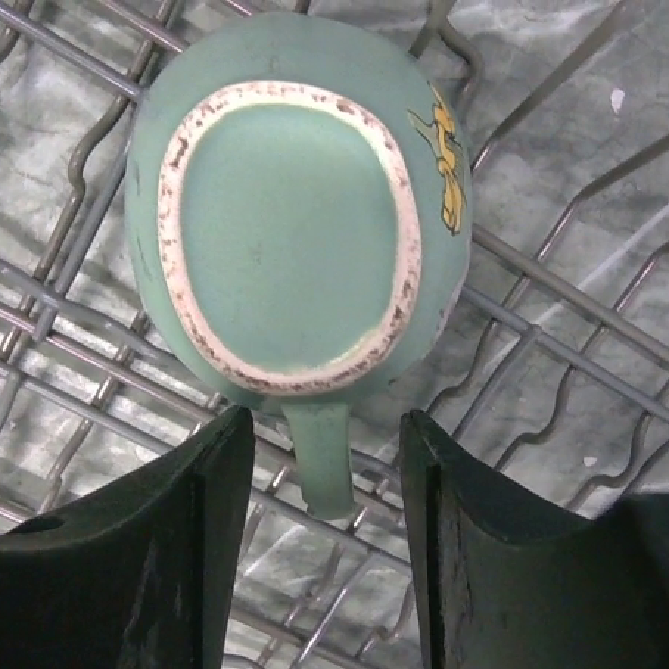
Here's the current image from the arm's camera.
The mint-green cup less wide than 10 cm? Yes or no?
yes

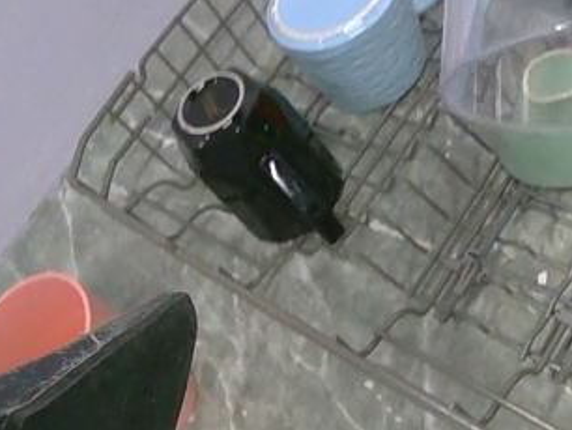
The black mug at pixel <257, 157> less wide than 3.5 cm? Yes or no?
no

